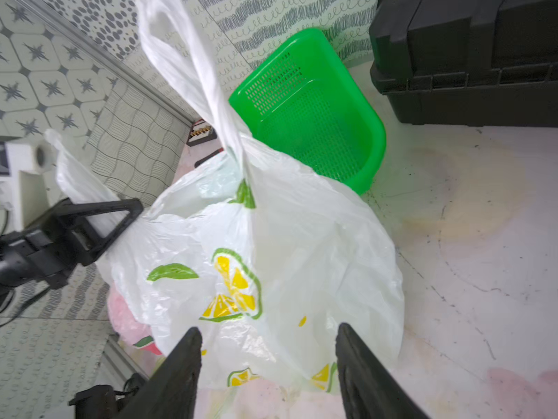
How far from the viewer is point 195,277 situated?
26.7 cm

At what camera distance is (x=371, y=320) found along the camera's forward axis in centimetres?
24.0

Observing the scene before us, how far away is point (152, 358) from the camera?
55.7cm

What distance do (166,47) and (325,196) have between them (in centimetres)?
13.3

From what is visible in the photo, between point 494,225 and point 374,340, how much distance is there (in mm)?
196

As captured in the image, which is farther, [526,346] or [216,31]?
[216,31]

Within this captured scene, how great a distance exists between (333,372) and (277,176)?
8.32 inches

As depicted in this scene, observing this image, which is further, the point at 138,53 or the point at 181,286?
the point at 138,53

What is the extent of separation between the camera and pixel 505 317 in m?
0.27

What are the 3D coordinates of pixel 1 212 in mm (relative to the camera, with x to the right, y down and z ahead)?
(-649, 6, 509)

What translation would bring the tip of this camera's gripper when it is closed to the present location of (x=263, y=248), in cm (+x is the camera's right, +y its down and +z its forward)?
(-0.7, -2.3, 7.5)

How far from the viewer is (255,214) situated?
16.2 centimetres

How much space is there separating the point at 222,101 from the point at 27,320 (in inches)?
31.36

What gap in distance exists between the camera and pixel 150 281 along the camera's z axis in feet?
0.88

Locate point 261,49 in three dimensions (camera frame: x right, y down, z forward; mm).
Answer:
(-43, -352, 545)

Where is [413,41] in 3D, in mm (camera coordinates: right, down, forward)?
(143, -168, 256)

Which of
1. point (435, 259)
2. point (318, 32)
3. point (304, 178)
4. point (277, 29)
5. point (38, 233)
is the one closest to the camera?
point (304, 178)

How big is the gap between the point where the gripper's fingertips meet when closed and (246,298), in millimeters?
84

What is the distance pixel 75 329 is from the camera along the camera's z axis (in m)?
0.63

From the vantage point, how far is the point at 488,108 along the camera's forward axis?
294 mm

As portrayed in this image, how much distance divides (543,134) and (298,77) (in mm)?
416

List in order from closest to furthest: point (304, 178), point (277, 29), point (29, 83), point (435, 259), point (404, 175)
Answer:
point (304, 178) < point (435, 259) < point (404, 175) < point (277, 29) < point (29, 83)

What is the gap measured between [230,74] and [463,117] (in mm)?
545

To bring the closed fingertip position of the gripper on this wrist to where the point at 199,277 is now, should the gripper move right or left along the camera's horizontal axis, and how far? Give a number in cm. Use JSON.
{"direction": "left", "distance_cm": 8.7}

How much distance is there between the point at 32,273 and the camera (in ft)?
0.76

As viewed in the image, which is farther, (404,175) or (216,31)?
(216,31)

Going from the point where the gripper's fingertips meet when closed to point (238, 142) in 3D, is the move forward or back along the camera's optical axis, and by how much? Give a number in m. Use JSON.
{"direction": "forward", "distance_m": 0.039}
